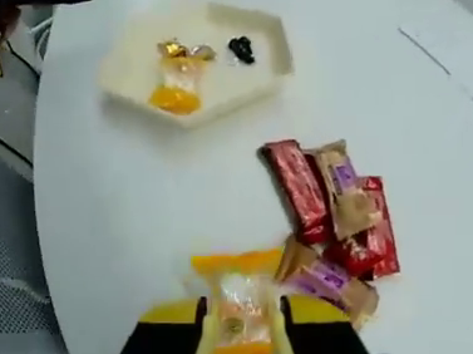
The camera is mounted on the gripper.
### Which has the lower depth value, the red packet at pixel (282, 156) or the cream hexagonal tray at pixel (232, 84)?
red packet

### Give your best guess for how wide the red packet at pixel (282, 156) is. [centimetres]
2.7

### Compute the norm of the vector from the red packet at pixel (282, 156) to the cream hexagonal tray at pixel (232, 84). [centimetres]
10.2

